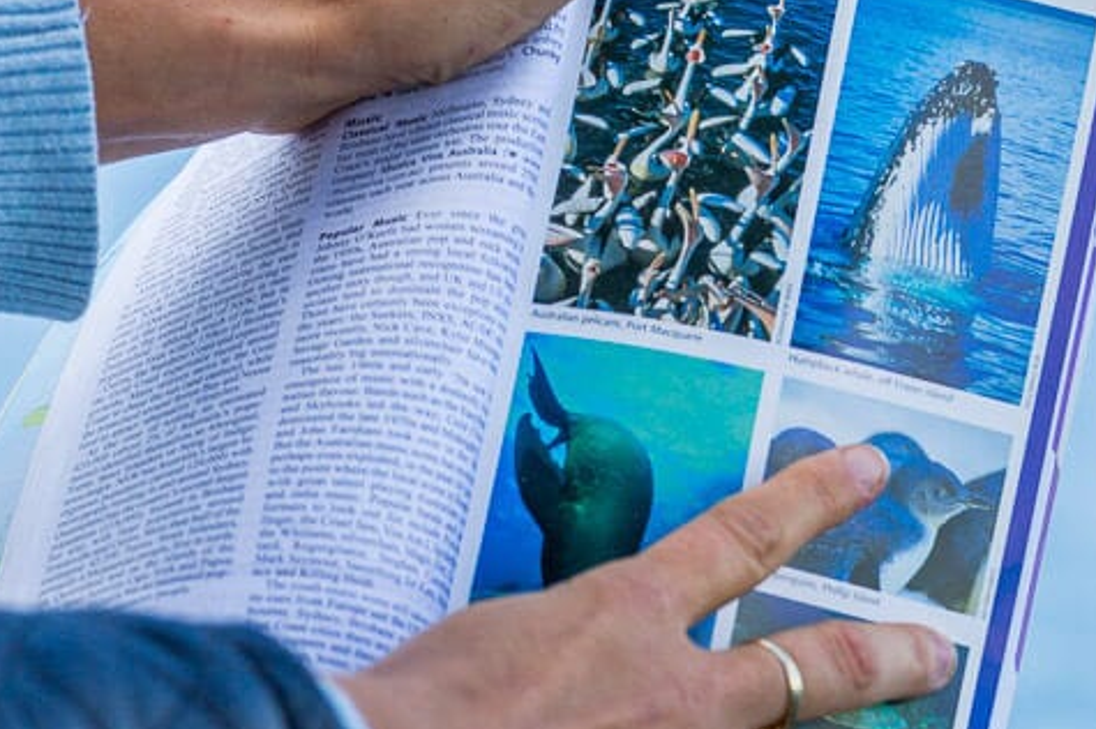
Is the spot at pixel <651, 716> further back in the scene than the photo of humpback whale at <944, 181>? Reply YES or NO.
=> NO
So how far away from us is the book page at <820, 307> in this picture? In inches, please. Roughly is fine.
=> 27 inches
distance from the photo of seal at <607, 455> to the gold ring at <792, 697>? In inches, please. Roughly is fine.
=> 3 inches
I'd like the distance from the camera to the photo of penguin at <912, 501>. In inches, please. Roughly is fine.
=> 26 inches
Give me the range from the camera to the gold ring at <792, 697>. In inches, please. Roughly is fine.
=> 24 inches
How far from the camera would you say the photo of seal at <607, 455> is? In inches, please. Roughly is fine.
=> 26 inches
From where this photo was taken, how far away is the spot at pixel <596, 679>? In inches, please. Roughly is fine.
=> 23 inches
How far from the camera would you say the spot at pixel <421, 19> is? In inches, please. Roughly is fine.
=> 28 inches
